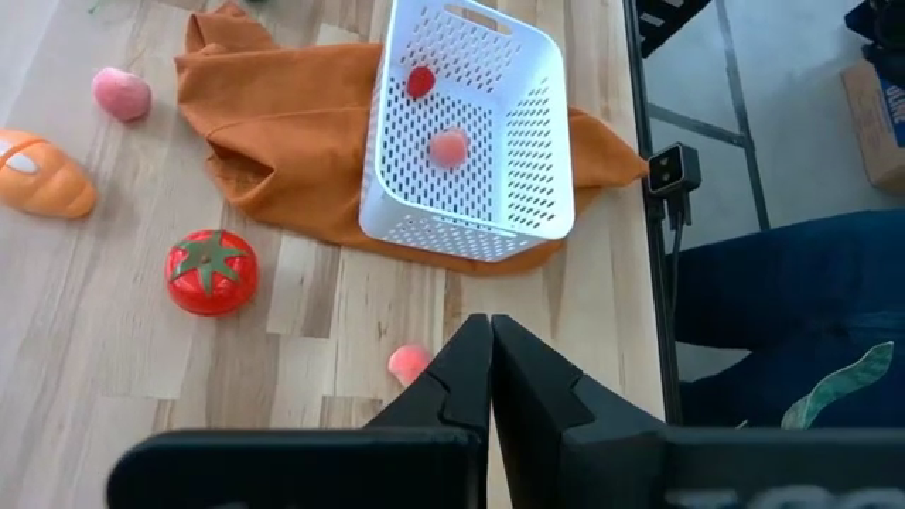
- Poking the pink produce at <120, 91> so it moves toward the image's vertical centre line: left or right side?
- Left.
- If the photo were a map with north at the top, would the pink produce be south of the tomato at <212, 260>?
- No.
